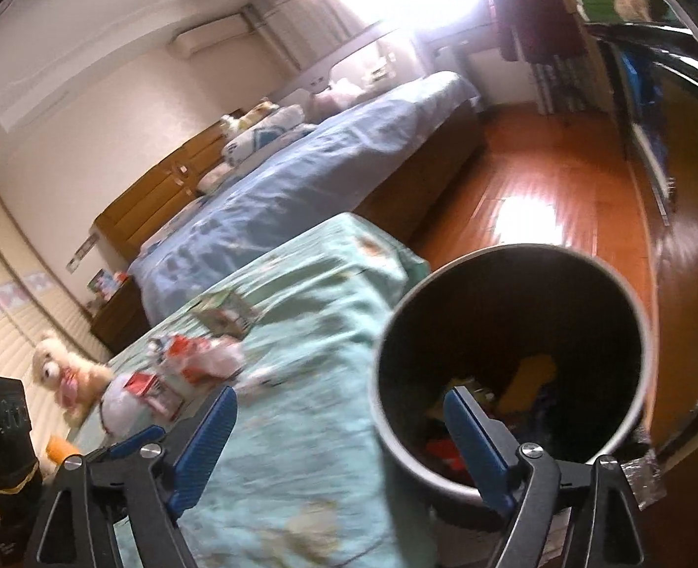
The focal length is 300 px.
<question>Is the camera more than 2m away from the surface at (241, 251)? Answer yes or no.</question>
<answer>no</answer>
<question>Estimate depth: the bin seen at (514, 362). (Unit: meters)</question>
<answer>approx. 0.283m</answer>
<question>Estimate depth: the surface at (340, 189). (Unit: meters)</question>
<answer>approx. 0.839m</answer>
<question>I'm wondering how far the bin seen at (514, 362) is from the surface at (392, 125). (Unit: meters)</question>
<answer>approx. 0.960m</answer>
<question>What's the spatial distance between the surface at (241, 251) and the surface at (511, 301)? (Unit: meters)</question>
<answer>approx. 0.582m</answer>
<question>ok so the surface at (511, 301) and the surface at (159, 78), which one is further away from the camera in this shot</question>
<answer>the surface at (159, 78)</answer>
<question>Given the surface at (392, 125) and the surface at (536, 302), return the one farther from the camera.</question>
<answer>the surface at (392, 125)</answer>
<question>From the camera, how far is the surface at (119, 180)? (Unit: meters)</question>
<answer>approx. 1.946m</answer>
